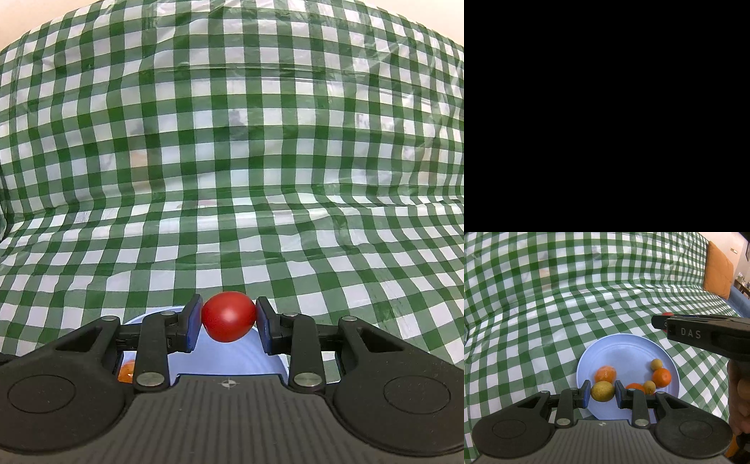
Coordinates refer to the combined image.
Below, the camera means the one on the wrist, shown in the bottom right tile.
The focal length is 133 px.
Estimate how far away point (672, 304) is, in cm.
44.4
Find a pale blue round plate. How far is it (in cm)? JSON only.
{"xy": [625, 346], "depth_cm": 28.2}
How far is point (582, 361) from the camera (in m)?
0.23
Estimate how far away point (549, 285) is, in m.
0.37
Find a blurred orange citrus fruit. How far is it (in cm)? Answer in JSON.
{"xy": [605, 374], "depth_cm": 21.3}
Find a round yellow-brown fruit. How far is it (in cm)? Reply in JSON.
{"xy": [602, 391], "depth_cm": 12.8}
